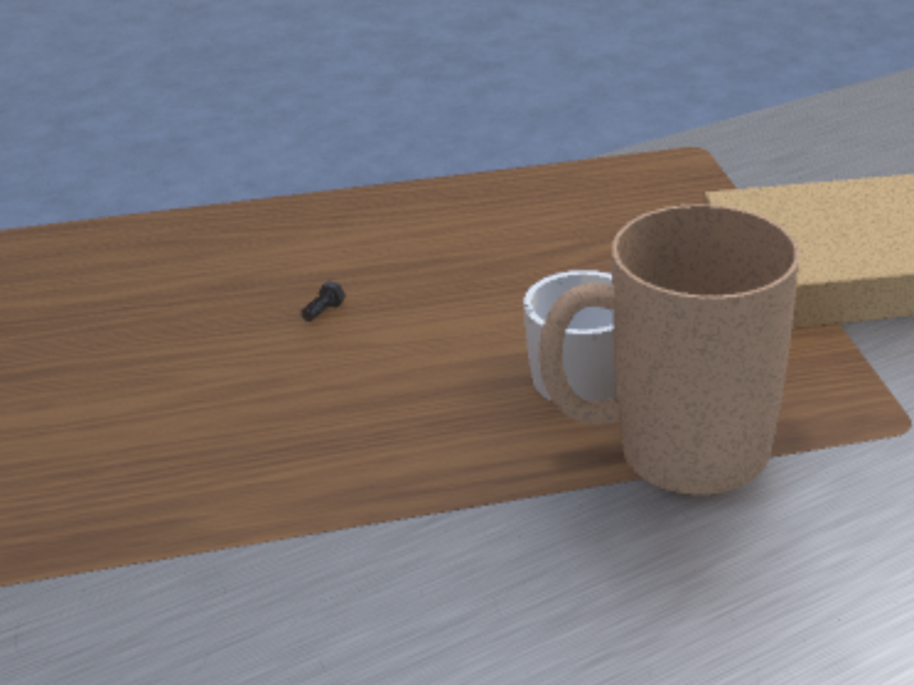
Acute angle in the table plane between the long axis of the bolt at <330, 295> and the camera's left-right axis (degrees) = 59°
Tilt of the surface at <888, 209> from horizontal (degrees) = 0°
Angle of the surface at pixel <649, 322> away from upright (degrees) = 1°
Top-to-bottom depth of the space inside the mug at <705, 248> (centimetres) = 10cm
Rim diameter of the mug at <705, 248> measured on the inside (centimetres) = 7cm
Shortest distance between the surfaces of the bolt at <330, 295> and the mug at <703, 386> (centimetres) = 17cm
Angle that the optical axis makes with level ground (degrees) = 34°
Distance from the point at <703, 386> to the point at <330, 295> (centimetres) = 24cm
